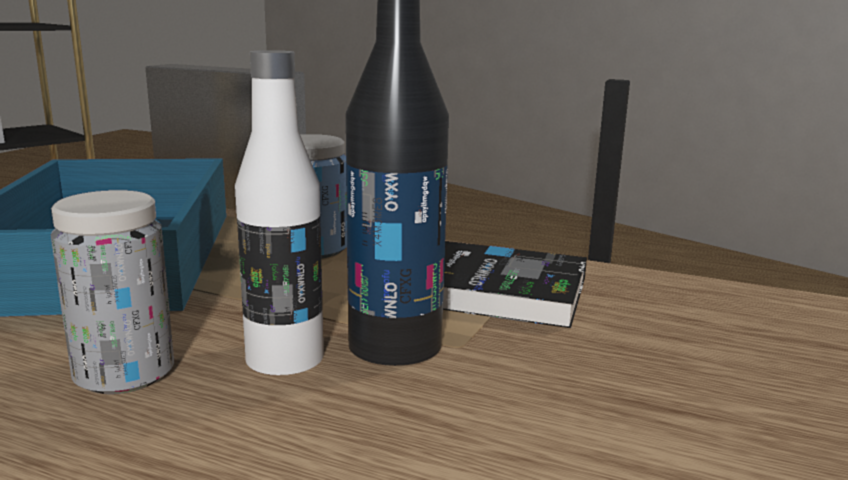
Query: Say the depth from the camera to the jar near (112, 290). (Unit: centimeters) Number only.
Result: 47.7
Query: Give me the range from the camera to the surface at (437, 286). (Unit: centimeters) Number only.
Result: 55.1
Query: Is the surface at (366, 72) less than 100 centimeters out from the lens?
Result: yep
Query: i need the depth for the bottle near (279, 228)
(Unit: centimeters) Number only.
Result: 50.2
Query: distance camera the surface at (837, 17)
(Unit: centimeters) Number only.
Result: 306.3
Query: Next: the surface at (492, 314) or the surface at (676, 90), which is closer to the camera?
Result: surface at (492, 314)
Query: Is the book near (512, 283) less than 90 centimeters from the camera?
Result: yep
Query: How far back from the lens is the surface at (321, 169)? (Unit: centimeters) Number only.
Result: 74.3
